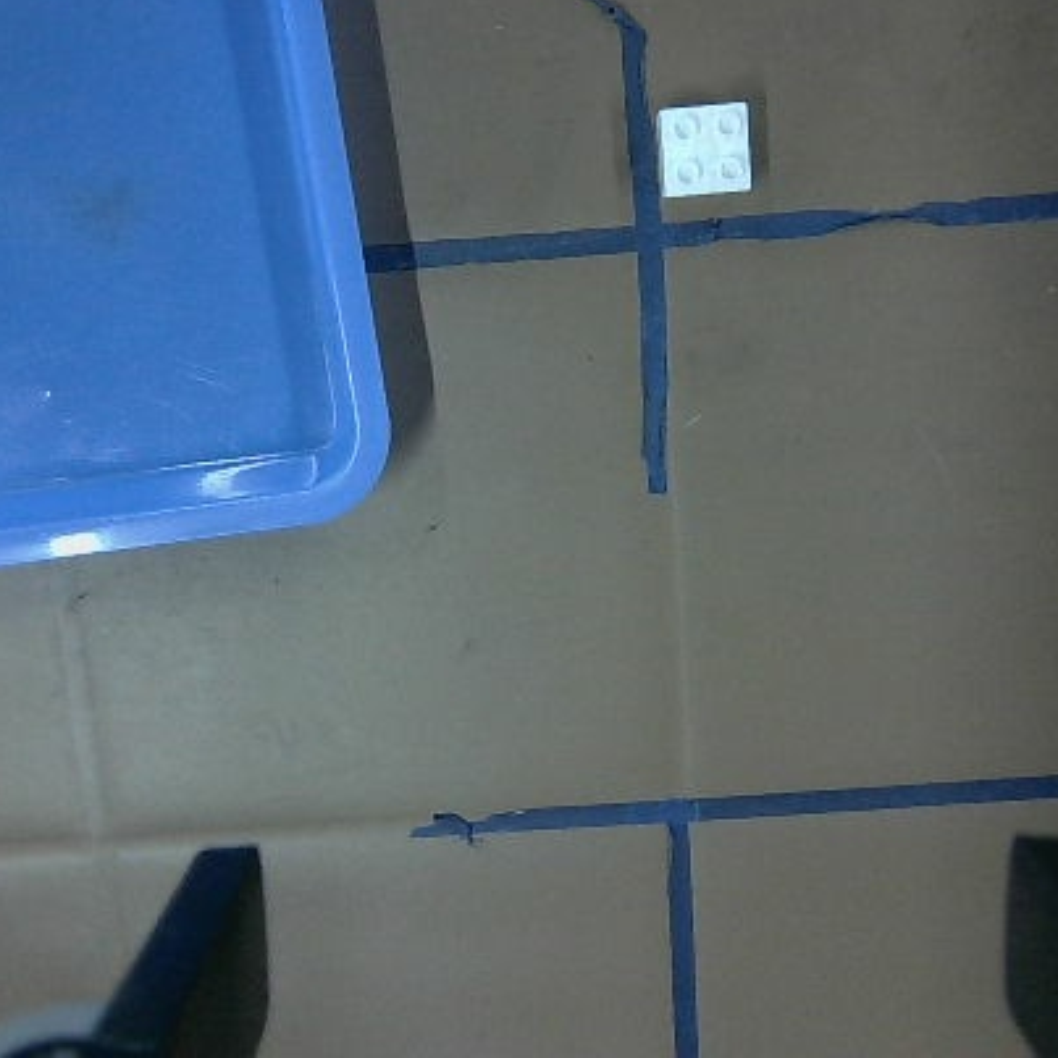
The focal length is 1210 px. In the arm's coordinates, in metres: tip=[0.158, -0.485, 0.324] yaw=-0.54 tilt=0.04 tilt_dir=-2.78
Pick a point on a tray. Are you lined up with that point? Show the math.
Tray: at (22, 219)
Where the gripper would land: (589, 472)
Gap right in the picture ≈ -0.220 m
Gap up in the picture ≈ 0.104 m
Picture right, in the arm's axes = (cos(yaw), sin(yaw)) = (cos(-0.54), sin(-0.54)) = (0.858, -0.514)
Picture up, in the arm's axes = (-sin(yaw), cos(yaw)) = (0.514, 0.858)
Move = gap right · picture right + gap up · picture up = -0.220 · (0.858, -0.514) + 0.104 · (0.514, 0.858) = (-0.135, 0.202) m
Goal = tip + move = (0.158, -0.485) + (-0.135, 0.202) = (0.023, -0.283) m
Distance to move = √((-0.135)² + 0.202²) = 0.243 m
Lined up (within 0.02 m)? 0.243 ≥ 0.02, so no
